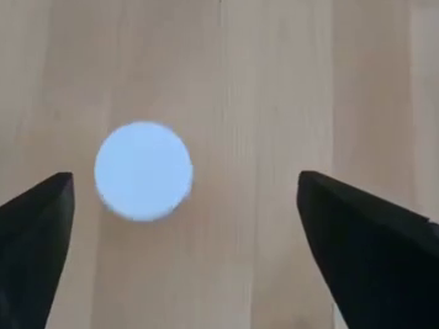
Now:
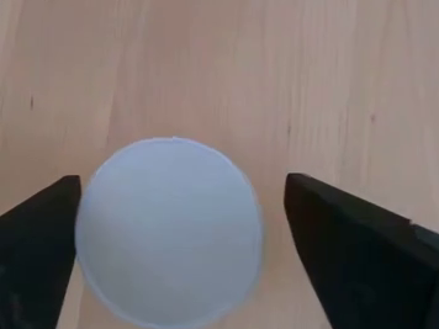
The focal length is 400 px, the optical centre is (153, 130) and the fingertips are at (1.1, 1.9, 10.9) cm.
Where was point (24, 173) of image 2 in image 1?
[55, 163]
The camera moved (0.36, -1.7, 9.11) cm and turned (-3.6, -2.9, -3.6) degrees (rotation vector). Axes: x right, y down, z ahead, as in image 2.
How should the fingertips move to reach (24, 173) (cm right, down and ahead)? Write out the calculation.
Same point in image 1: (55, 163)
Lens distortion: small
Corrected for the turn = (55, 163) rotated by (3.6, 2.9, 3.6) degrees = (75, 132)
Shift in x = 75 − 24 = 51 px
Pixels from centre = 75 − 153 = -78 px
Depth = (focal length × move right − pixels from centre × move ahead) / shift = (400 × 0.36 − (-78) × 9.11) / 51 = (144 − (-710.58)) / 51 = 854.58 / 51 = 16.8 cm
Right of the camera = (x − centre x) × depth / focal length = (24 − 153) × 16.8 / 400 = -5.4 cm
Down from the camera = (y − centre y) × depth / focal length = (173 − 130) × 16.8 / 400 = 1.8 cm
From the fingertips = (right, down, depth) − fingertips = (-5.4, 1.8, 16.8) − (1.1, 1.9, 10.9) = (-6.5, -0.1, 5.9) cm
Between the fingers? no
